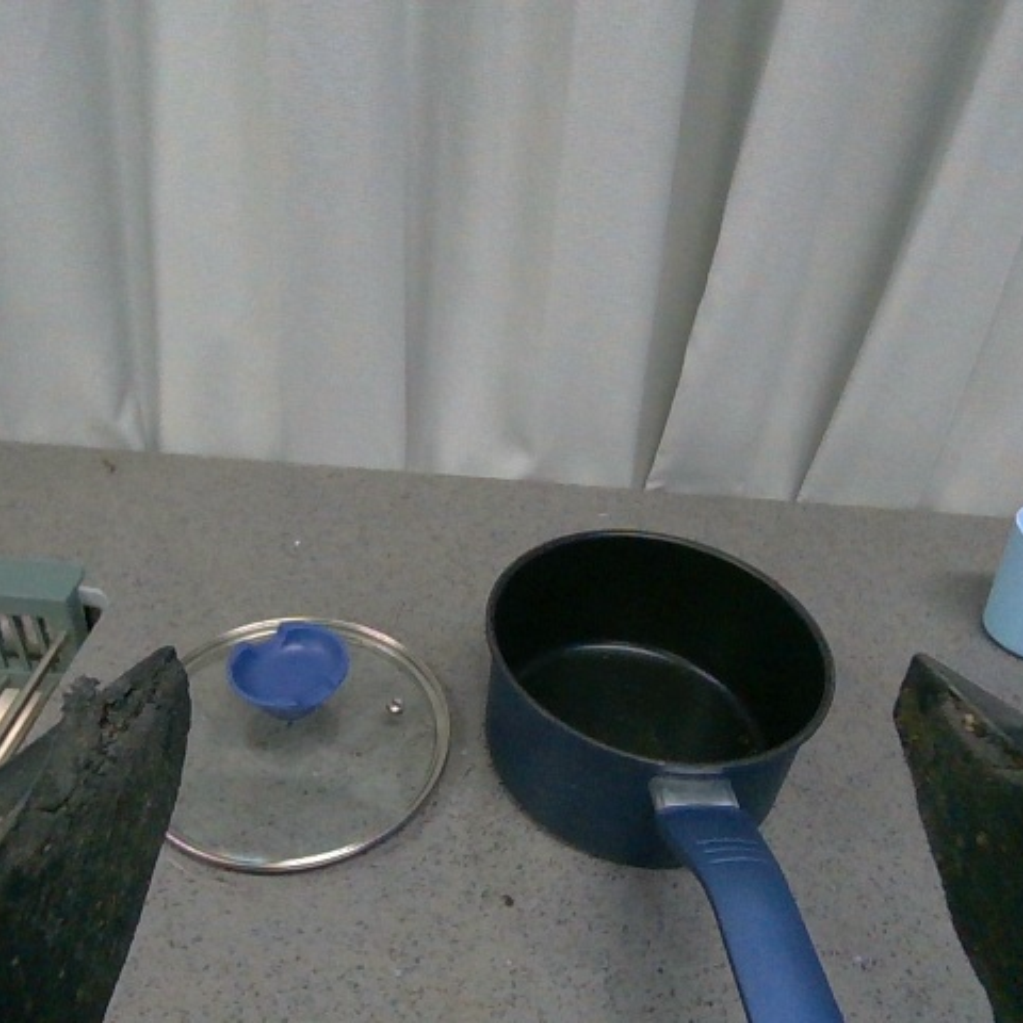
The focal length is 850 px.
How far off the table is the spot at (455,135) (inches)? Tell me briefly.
The spot at (455,135) is 10.3 in above the table.
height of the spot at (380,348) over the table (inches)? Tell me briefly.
Measured up from the table, the spot at (380,348) is at 4.3 in.
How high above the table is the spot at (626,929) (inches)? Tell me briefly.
Relative to the table, the height of the spot at (626,929) is 0.0 in.
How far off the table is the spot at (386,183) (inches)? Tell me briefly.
Relative to the table, the height of the spot at (386,183) is 9.1 in.
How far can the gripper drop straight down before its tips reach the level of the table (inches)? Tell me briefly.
The fingertips are 11.3 in off the table.
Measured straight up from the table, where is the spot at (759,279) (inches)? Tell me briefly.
Measured up from the table, the spot at (759,279) is at 7.4 in.
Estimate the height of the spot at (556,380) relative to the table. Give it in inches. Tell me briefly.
Relative to the table, the height of the spot at (556,380) is 3.7 in.
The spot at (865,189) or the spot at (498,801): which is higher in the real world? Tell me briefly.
Of the spot at (865,189) and the spot at (498,801), the spot at (865,189) is higher.
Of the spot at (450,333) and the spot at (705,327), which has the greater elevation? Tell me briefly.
The one that's higher is the spot at (705,327).
